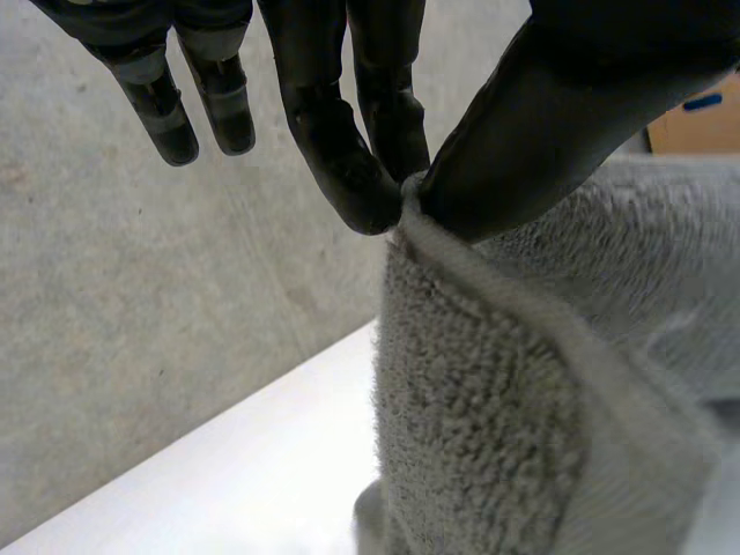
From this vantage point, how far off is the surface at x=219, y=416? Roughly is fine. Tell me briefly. I'd estimate 68cm.
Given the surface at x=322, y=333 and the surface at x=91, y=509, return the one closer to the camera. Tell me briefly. The surface at x=91, y=509 is closest.
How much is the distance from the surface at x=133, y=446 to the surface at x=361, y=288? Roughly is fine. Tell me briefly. It's about 43cm.
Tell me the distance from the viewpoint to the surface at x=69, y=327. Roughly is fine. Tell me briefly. That's 59cm.
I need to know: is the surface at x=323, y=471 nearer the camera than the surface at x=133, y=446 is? Yes
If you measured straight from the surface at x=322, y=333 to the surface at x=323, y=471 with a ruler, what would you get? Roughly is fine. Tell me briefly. Approximately 34cm.
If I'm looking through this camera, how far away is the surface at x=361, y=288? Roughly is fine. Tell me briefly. Depth: 82cm.
